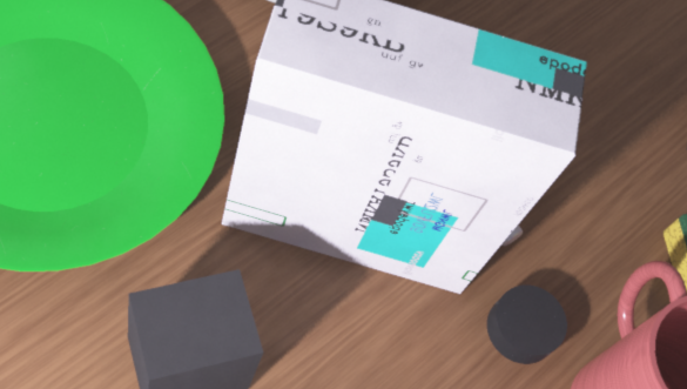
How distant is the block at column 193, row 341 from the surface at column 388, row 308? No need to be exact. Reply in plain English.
They're about 15 cm apart.
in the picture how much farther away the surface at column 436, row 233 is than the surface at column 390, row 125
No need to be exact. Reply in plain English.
The gap is 9 cm.
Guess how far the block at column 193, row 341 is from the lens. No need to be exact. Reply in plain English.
53 cm from the camera.
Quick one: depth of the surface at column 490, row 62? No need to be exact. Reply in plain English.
I'd say 51 cm.
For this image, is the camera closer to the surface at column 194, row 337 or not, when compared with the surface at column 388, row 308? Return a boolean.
True
